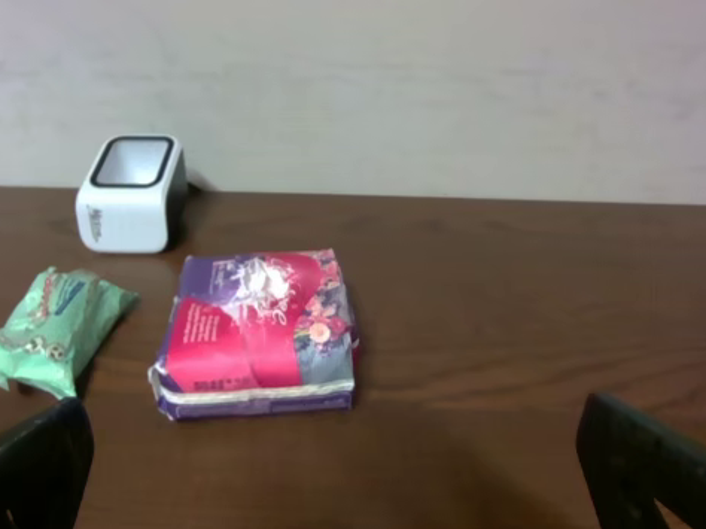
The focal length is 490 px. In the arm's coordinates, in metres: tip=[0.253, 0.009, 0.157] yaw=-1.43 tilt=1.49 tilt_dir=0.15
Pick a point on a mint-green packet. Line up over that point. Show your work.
Mint-green packet: pixel (36, 352)
Spot straight below the gripper: below the picture
Offset right in the picture ~ -0.190 m
Offset up in the picture ~ 0.174 m
Picture right, in the arm's axes = (cos(yaw), sin(yaw)) = (cos(-1.43), sin(-1.43)) = (0.140, -0.990)
Picture up, in the arm's axes = (-sin(yaw), cos(yaw)) = (0.990, 0.140)
Move = offset right * picture right + offset up * picture up = -0.190 * (0.140, -0.990) + 0.174 * (0.990, 0.140) = (0.146, 0.212) m
Goal = tip + move = (0.253, 0.009) + (0.146, 0.212) = (0.399, 0.221) m
Length of the move = sqrt(0.146**2 + 0.212**2) = 0.257 m
Already lined up (within 0.02 m)? 0.257 >= 0.02, so no
